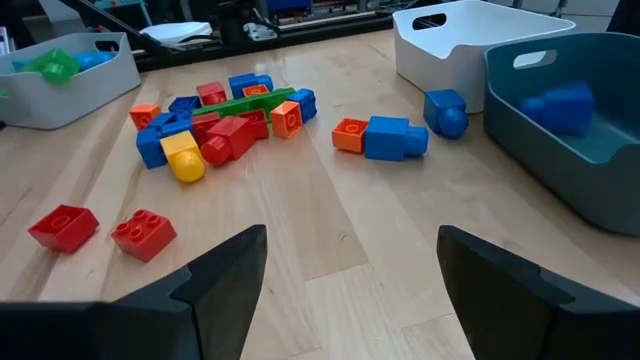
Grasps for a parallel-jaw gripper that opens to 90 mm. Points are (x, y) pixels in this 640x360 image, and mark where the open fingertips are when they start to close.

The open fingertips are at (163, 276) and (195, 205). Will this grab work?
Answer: No

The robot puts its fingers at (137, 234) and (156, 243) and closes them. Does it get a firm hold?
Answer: No

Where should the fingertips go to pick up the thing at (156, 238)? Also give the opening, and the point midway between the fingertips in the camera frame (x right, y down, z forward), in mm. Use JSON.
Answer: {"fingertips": [[103, 245], [190, 232]], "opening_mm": 71, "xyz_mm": [-143, 46, 262]}

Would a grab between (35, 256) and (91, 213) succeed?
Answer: Yes

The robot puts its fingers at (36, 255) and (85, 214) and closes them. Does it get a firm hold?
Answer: Yes

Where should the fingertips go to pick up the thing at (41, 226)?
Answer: [[25, 271], [90, 204]]

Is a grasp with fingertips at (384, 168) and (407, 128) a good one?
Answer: Yes

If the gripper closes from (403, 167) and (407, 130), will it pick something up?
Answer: Yes

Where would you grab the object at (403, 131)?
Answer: [[361, 146], [432, 151]]

